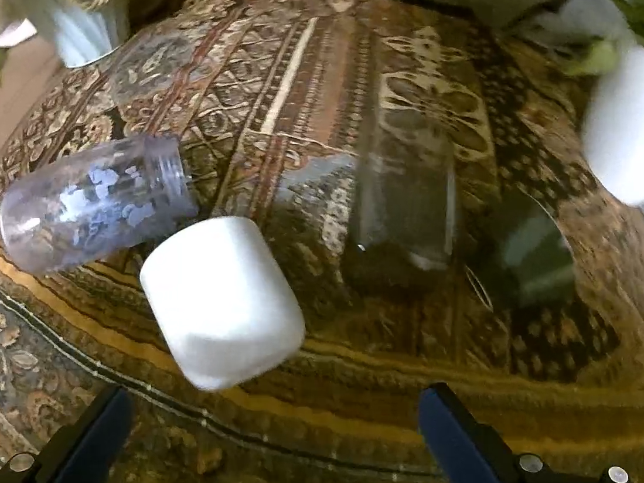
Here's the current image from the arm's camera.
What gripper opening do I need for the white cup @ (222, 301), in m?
~0.062 meters
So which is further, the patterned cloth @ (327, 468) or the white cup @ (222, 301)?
The patterned cloth
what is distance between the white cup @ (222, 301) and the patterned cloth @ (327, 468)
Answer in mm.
~107 millimeters
